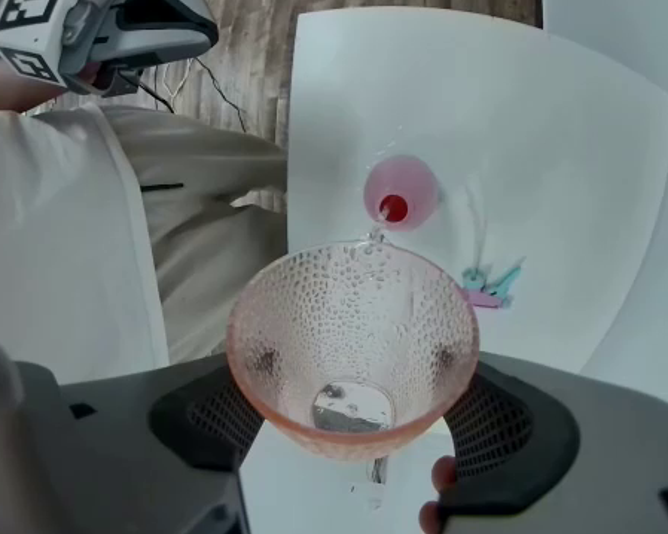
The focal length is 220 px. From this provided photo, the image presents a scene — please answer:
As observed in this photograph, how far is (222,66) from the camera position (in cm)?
97.1

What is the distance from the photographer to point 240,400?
0.072 metres

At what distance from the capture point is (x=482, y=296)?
0.288m

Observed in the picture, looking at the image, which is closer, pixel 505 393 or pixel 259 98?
pixel 505 393

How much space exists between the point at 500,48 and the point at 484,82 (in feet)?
0.179

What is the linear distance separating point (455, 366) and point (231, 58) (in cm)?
162.7

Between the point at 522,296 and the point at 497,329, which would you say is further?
the point at 497,329

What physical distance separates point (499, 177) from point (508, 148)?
0.130ft

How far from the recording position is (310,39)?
0.723 feet

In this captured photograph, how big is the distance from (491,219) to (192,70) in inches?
72.04

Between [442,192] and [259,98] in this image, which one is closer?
[442,192]

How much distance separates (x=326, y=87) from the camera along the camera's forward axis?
0.808 feet

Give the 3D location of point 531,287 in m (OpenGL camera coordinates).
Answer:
(0.292, -0.039, -0.266)

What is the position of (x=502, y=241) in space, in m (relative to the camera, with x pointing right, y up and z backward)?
(0.227, 0.030, -0.257)

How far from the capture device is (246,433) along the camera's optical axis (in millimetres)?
76

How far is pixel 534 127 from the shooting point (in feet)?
0.597

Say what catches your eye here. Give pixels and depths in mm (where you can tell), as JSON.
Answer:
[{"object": "pink dimpled cup", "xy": [351, 330]}, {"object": "pink container", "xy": [399, 194], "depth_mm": 150}]

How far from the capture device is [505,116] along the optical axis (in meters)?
0.191
